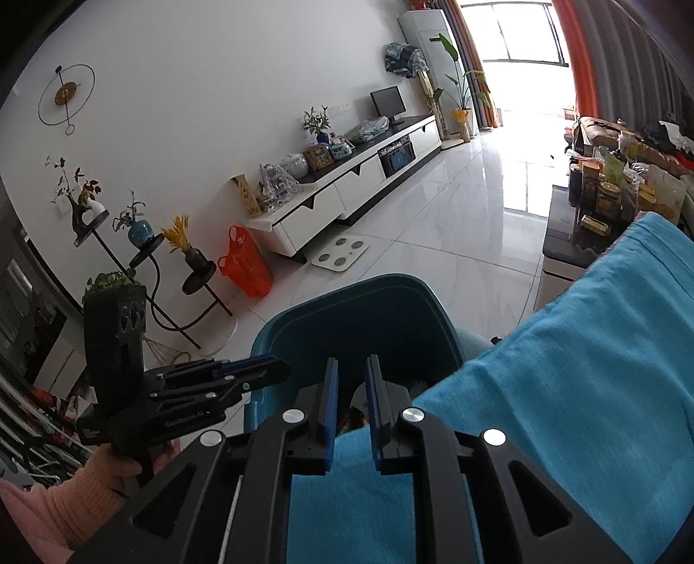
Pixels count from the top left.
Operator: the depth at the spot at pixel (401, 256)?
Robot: Looks like 1.348 m.
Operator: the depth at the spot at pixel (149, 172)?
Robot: Looks like 1.027 m.
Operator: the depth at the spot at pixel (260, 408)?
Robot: Looks like 0.222 m.
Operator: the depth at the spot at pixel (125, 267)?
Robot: Looks like 1.068 m.
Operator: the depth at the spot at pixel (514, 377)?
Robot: Looks like 0.113 m.
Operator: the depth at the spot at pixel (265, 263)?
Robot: Looks like 1.553 m.
